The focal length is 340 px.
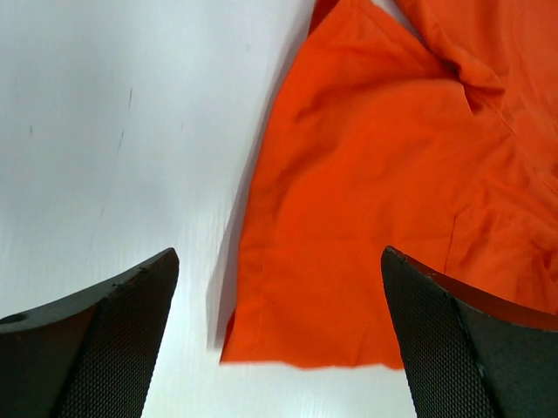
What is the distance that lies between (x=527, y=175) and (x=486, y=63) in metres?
0.131

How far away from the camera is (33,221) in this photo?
18.9 centimetres

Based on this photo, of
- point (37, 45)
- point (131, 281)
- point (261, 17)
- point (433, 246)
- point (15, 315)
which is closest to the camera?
point (15, 315)

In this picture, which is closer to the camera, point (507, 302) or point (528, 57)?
point (507, 302)

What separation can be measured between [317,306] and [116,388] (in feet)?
0.665

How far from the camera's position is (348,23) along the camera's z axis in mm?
261

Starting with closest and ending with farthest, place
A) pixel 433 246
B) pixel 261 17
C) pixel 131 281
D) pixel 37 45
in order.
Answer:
pixel 131 281 → pixel 37 45 → pixel 261 17 → pixel 433 246

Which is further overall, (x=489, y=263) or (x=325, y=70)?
(x=489, y=263)

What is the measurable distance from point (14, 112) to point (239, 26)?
0.476ft

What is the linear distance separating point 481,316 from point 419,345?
3.7 centimetres

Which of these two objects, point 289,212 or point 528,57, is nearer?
point 289,212

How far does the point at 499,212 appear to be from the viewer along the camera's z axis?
1.204 ft

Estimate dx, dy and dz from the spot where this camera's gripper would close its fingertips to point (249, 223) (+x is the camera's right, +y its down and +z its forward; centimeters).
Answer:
(-1.8, -0.7, 8.9)

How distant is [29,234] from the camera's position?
0.189 m

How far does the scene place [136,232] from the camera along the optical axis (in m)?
0.214

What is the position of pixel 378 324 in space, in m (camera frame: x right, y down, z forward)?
(0.093, 0.108, 0.310)

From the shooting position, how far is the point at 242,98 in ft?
0.775

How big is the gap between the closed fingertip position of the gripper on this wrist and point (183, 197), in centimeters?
9.9

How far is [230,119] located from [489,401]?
20.7 cm

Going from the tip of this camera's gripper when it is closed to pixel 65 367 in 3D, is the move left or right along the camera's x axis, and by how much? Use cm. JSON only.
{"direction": "left", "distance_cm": 4.3}

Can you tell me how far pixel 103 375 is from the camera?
3.37 inches

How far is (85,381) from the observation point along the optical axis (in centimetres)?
7.8

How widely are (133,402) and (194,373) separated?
0.150 meters

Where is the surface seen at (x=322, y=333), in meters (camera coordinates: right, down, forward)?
(0.037, 0.105, 0.281)

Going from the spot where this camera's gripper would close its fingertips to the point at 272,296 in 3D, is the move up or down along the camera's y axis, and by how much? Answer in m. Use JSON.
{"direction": "down", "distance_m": 0.049}

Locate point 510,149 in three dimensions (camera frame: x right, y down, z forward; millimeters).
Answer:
(241, -60, 347)

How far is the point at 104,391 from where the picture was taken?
86mm
